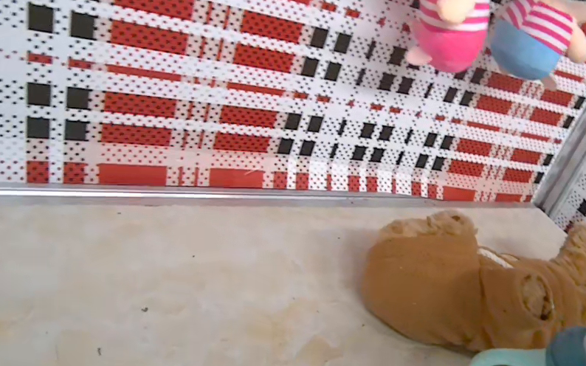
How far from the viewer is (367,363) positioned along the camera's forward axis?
42.0 centimetres

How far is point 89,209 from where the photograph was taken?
497 mm

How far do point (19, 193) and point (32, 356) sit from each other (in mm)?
199

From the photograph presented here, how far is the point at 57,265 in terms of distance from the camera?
0.43 meters

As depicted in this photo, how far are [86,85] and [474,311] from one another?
0.41 metres

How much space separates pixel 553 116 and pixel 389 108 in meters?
0.31

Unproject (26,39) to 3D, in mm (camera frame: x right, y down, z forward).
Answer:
(-223, -114, 479)

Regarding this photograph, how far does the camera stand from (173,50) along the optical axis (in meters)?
0.53

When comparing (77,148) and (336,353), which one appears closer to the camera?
(336,353)

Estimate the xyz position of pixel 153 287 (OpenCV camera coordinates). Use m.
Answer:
(-0.112, 0.083, 0.434)

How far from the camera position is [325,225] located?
1.904 feet

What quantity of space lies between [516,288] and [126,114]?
41.2 cm

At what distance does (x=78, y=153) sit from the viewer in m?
0.55

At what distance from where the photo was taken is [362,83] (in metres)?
0.63

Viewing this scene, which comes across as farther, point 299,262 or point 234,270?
point 299,262

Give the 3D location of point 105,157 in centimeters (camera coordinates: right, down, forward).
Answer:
(-19.1, -2.3, 56.6)

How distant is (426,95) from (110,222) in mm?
421

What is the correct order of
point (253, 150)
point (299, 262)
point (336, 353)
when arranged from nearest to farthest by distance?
point (336, 353) < point (299, 262) < point (253, 150)

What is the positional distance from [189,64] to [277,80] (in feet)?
0.32

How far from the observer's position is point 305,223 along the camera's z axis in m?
0.57

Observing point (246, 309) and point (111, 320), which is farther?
point (246, 309)

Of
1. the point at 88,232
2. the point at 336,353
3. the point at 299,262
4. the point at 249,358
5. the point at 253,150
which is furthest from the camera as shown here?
the point at 253,150

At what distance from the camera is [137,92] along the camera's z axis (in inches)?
21.22
